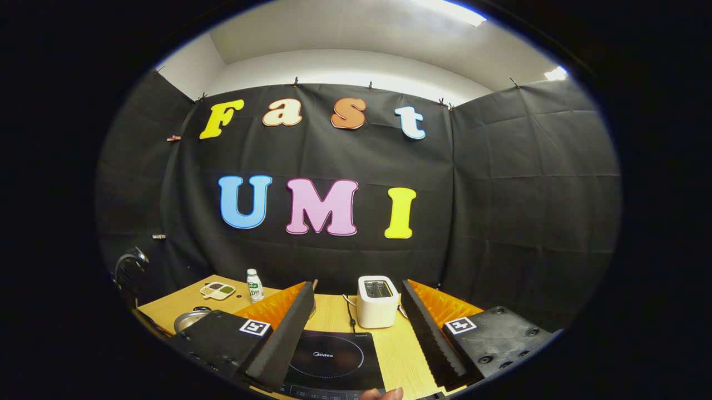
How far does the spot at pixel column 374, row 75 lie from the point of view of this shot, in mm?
~1182 millimeters

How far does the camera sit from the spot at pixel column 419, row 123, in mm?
~1067 millimeters

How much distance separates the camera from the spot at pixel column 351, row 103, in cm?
~101.4 centimeters

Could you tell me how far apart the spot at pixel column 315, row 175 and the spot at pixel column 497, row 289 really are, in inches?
~48.0 inches

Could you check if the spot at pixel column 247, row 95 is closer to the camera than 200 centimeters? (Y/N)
Y

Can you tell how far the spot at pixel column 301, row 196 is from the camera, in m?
~0.925 meters

